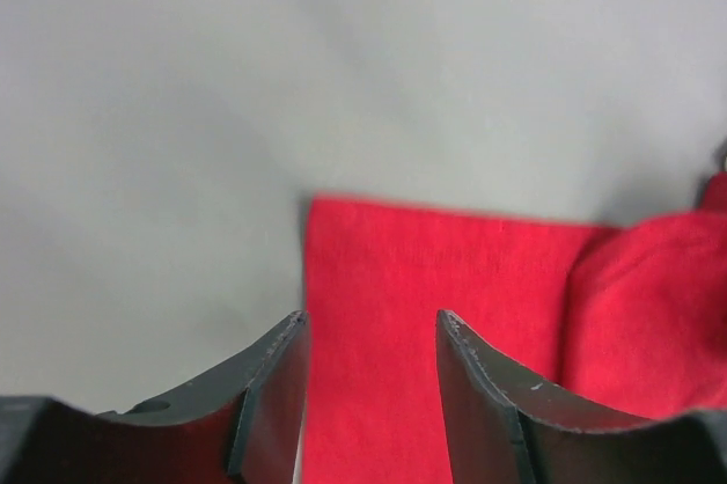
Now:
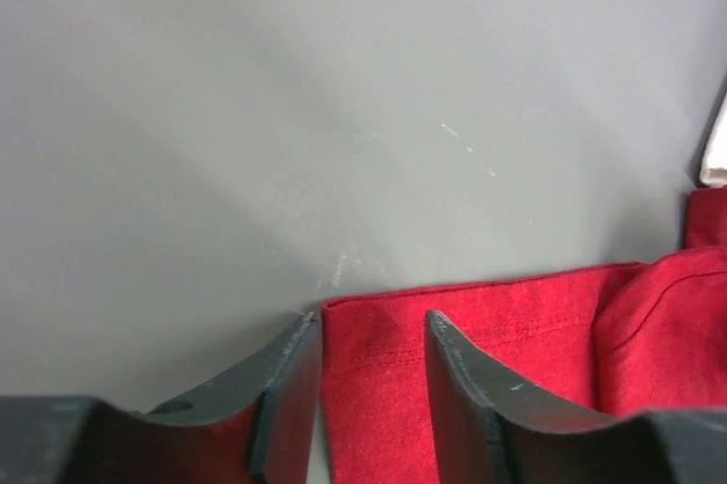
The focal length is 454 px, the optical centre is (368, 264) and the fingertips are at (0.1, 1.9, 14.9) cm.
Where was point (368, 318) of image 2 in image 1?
[350, 222]
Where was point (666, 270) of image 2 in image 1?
[647, 234]
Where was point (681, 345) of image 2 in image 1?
[660, 310]
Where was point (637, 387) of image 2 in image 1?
[604, 337]
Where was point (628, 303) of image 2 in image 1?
[604, 258]
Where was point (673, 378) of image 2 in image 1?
[646, 338]
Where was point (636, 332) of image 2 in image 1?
[610, 287]
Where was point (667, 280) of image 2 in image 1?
[648, 243]
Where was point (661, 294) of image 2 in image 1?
[640, 255]
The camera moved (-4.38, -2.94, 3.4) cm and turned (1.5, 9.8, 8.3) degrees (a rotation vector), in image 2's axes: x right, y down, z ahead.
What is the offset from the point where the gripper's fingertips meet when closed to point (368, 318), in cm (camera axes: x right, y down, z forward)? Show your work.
Same point in image 1: (350, 222)
Lens distortion: small
Corrected for the turn = (350, 222) rotated by (-1.5, -9.8, -8.3) degrees = (266, 242)
Disparity in x = 266 - 368 = -102 px
Pixels from centre = 266 - 368 = -102 px
Depth = (focal length × move right - pixels from centre × move ahead) / disparity = (454 × (-4.38) - (-102) × 3.4) / (-102) = (-1988.52 - (-346.8)) / (-102) = -1641.72 / (-102) = 16.1 cm
Right of the camera = (x - centre x) × depth / focal length = (368 - 368) × 16.1 / 454 = 0.0 cm
Down from the camera = (y - centre y) × depth / focal length = (318 - 264) × 16.1 / 454 = 1.9 cm
From the fingertips = (right, down, depth) - fingertips = (0.0, 1.9, 16.1) - (0.1, 1.9, 14.9) = (-0.1, 0.0, 1.2) cm
Between the fingers? maybe
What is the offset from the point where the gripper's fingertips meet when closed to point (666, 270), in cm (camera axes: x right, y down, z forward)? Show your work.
Same point in image 1: (647, 234)
Lens distortion: small
Corrected for the turn = (647, 234) rotated by (-1.5, -9.8, -8.3) degrees = (543, 217)
Disparity in x = 543 - 666 = -123 px
Pixels from centre = 543 - 368 = 175 px
Depth = (focal length × move right - pixels from centre × move ahead) / disparity = (454 × (-4.38) - 175 × 3.4) / (-123) = (-1988.52 - 595) / (-123) = -2583.52 / (-123) = 21.0 cm
Right of the camera ≈ 14.0 cm
Down from the camera ≈ 0.3 cm
From the fingertips = (right, down, depth) - fingertips = (14.0, 0.3, 21.0) - (0.1, 1.9, 14.9) = (13.9, -1.6, 6.1) cm
Between the fingers? no
